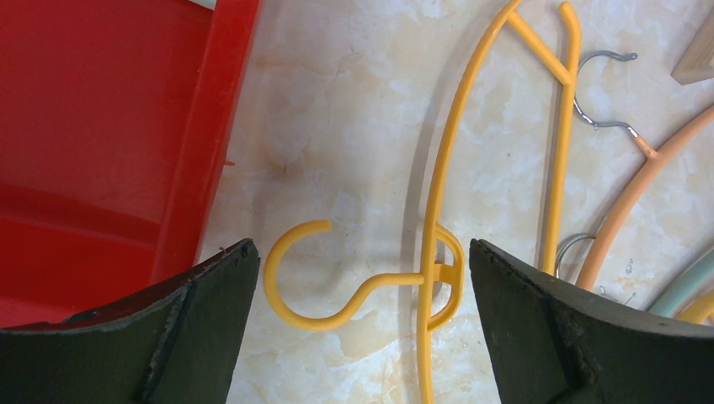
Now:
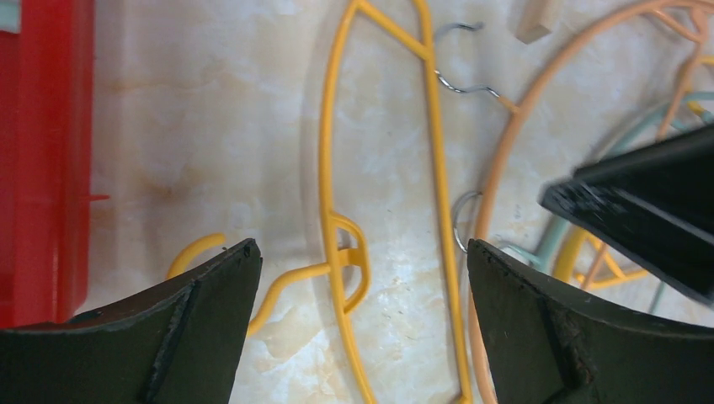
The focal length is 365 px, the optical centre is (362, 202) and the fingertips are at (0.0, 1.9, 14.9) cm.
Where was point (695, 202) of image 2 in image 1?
out of view
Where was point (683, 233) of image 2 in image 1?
out of view
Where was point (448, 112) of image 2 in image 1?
[576, 144]
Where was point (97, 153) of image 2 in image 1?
[235, 122]
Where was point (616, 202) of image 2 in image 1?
out of view
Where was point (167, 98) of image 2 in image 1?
[302, 81]
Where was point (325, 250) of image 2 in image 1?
[421, 260]
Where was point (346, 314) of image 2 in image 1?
[429, 330]
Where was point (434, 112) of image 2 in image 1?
[561, 140]
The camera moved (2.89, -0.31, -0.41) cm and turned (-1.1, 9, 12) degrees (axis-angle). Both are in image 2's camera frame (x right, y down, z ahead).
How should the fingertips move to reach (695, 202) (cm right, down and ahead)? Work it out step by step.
Same point in image 1: out of view, so can't triangulate
Depth ≈ 14.1 cm
Right of the camera ≈ 13.1 cm
Down from the camera ≈ 0.0 cm
Offset = (right, down, depth) - fingertips = (13.1, 0.0, 14.1) - (0.0, 1.9, 14.9) = (13.1, -1.9, -0.8) cm
Between the fingers? no
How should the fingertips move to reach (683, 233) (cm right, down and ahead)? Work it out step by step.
Same point in image 1: out of view, so can't triangulate
Depth ≈ 14.6 cm
Right of the camera ≈ 13.0 cm
Down from the camera ≈ 1.3 cm
Offset = (right, down, depth) - fingertips = (13.0, 1.3, 14.6) - (0.0, 1.9, 14.9) = (13.0, -0.6, -0.3) cm
Between the fingers? no
